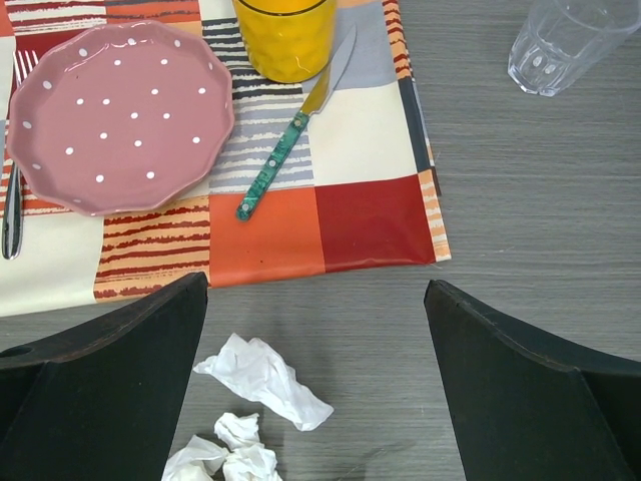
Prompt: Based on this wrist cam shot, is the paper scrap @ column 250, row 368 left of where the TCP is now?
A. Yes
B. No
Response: A. Yes

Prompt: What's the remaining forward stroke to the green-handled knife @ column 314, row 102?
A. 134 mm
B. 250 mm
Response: B. 250 mm

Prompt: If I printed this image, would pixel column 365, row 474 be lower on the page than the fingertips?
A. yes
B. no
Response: A. yes

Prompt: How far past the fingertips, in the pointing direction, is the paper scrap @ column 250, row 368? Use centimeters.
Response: 1.7 cm

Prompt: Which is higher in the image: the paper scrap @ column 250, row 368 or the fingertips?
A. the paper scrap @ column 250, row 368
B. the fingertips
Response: B. the fingertips

